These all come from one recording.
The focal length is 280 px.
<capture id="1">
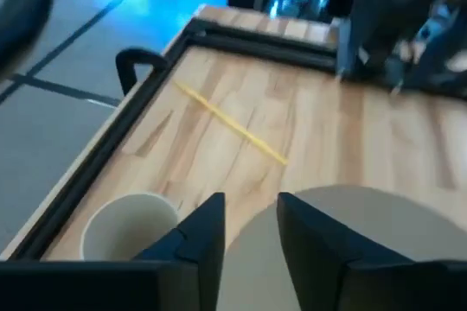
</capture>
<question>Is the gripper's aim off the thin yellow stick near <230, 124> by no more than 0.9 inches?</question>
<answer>No.</answer>
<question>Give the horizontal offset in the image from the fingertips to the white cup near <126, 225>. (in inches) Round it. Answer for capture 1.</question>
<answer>4 to the left</answer>
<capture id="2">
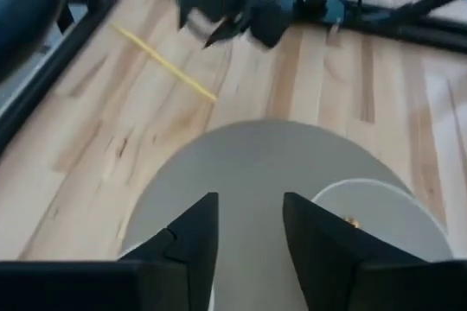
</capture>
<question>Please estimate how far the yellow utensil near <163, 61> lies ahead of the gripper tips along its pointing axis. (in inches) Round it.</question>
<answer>16</answer>
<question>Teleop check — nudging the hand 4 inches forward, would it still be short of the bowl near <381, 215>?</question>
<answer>Yes.</answer>
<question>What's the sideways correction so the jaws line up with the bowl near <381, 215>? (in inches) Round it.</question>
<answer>6 to the right</answer>
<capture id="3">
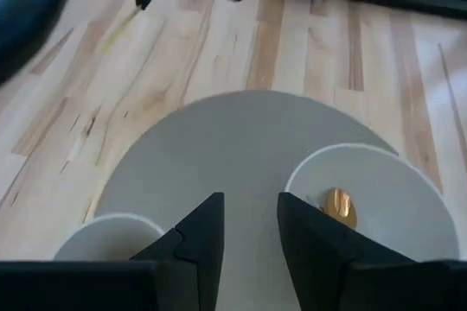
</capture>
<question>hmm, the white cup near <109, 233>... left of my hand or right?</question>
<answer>left</answer>
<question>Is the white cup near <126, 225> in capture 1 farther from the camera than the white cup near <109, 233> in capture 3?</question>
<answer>Yes.</answer>
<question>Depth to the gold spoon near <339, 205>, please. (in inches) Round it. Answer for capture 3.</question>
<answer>11</answer>
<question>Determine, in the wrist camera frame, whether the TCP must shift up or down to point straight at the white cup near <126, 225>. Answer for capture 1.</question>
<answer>down</answer>
